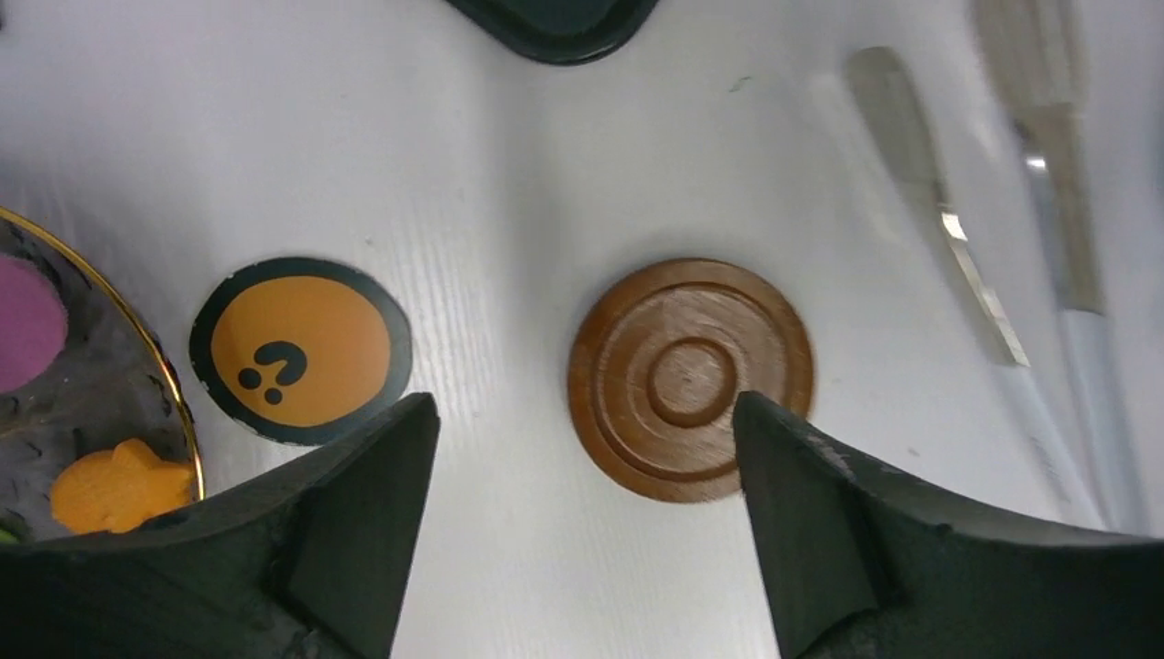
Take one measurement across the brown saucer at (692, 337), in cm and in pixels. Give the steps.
True size ≈ 10.6 cm
Edge pixels: (601, 467), (769, 285)
Apparent size = √((769 - 601)² + (467 - 285)²) = 248 px
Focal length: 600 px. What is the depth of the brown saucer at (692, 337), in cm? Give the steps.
Depth = focal length × true size / apparent size = 600 × 10.6 / 248 = 25.6 cm
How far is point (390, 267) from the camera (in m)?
0.249
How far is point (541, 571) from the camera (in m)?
0.279
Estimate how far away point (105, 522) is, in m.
0.236
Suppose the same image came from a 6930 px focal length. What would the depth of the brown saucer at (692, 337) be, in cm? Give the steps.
Depth = focal length × true size / apparent size = 6930 × 10.6 / 248 = 296.2 cm
